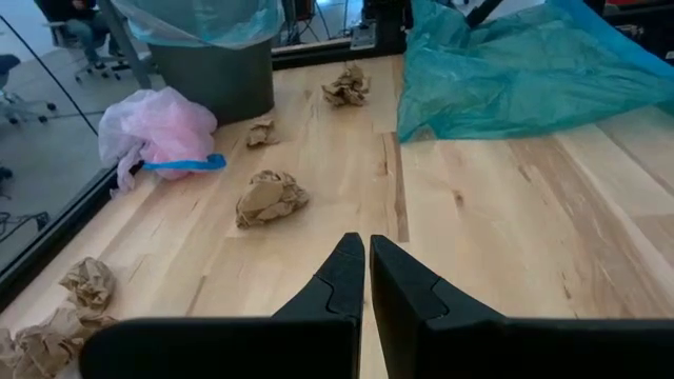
Prompt: Tell me the gap between the fingertips and the bag seen at (233, 24).
(1) 16.9 inches
(2) 61.7 inches
(3) 32.3 inches
Response: 1

Prompt: Relative to my gripper, is the trash seen at (275, 196) on the left or the right?
(1) left
(2) right
Response: 1

Prompt: How far forward is the pink wad seen at (155, 127), measured from the fingertips along where the gripper points?
(1) 19.3 inches
(2) 12.1 inches
(3) 30.8 inches
(4) 49.2 inches
Response: 2

